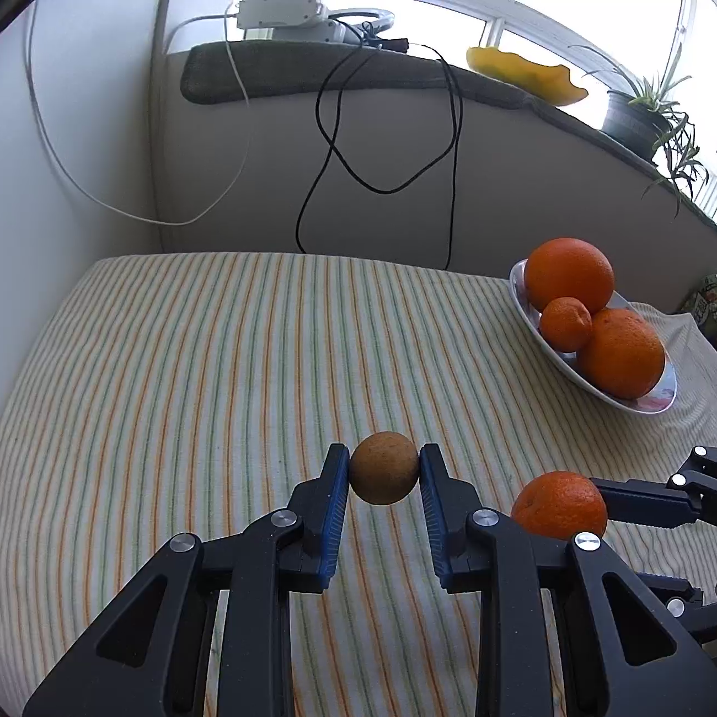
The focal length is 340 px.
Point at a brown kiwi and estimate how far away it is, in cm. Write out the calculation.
Position in the image: (384, 468)
Edges: (384, 431), (384, 505)
Size in pixels = 505 - 431 = 74 px
True size ≈ 2.6 cm
Distance from the camera = focal length × true size / size in pixels = 340 × 2.6 / 74 = 11.9 cm
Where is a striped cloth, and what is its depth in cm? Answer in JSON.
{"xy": [198, 358], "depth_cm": 17.5}
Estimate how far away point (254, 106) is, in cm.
28.0
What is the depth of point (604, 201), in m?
0.432
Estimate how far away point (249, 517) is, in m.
0.128
